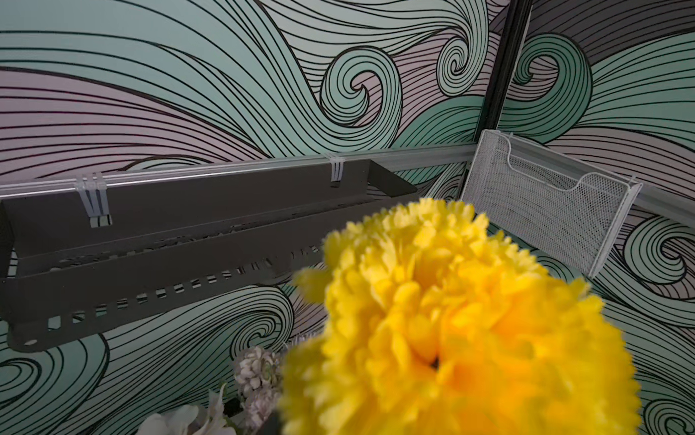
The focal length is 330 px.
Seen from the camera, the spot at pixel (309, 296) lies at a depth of 75 millimeters.
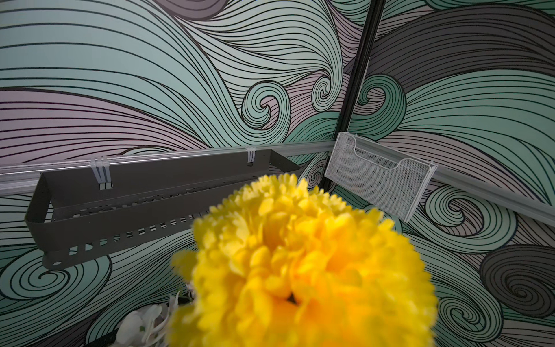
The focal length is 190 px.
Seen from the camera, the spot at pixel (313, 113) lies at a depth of 600 millimeters.
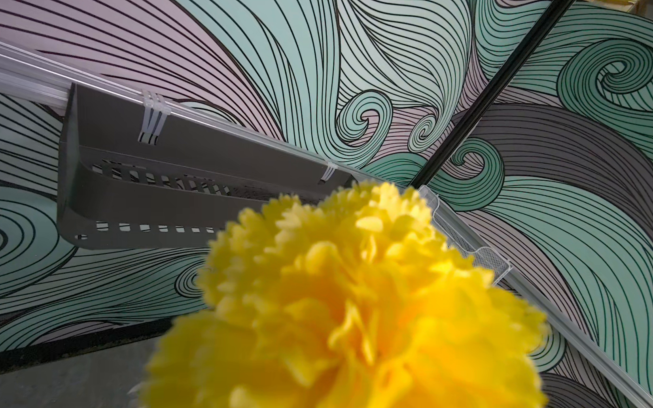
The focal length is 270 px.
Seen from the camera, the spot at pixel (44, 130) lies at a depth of 276 millimeters.
